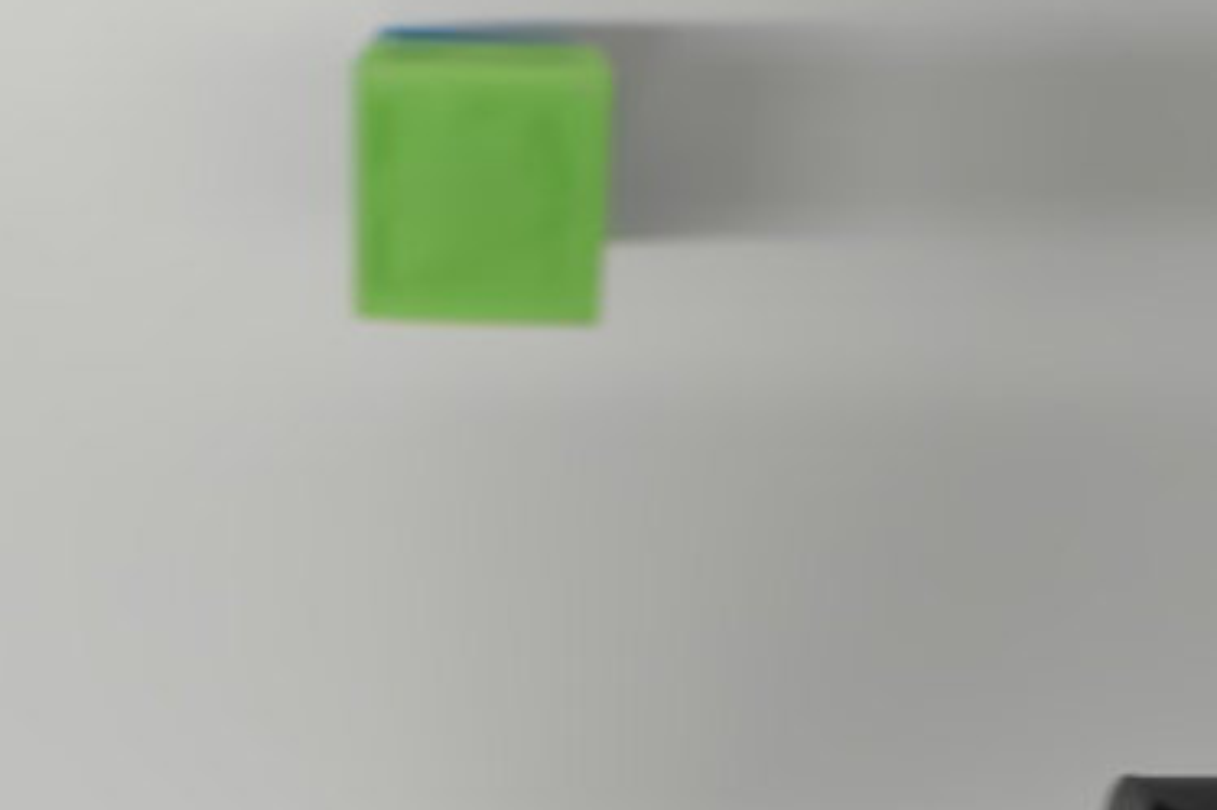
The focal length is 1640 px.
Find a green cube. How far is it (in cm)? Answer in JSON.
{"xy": [479, 135], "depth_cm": 34.0}
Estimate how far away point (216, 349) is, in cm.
46.2
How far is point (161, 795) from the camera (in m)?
0.501
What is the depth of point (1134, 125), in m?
0.443
